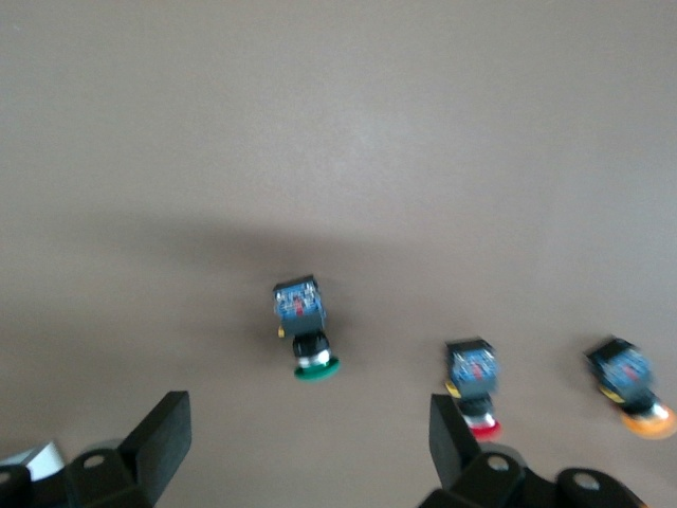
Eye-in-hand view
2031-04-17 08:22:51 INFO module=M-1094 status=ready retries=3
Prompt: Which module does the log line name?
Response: The log line names module M-1094.

Prompt: how far away is the point at 604,156 from the camera in this shot
[mm] Use a full sentence.
Response: From the lens, the point at 604,156 is about 341mm away.

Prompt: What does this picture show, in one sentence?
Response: It shows a black gripper near three small blue-bodied devices with coloured ends on a plain pale surface.

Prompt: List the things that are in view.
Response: Three devices with coloured ends, black gripper parts, a white object, a plain surface

Prompt: I need to know if the red button at 473,386 is closer than 200mm to the camera. True or false?
Response: false

Prompt: So is the green button at 304,328 further from the camera than 200mm, would you say? True or false?
Response: true

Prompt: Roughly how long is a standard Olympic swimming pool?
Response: An Olympic swimming pool is 50 metres long.

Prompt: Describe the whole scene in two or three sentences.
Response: Three small devices with blue bodies and round coloured ends, one green, one red and one orange, sit against a plain grey-beige surface. Black gripper parts reach in from the bottom left and bottom right, and a bit of a white object shows in the lower left corner. Soft shadows fall across the surface.

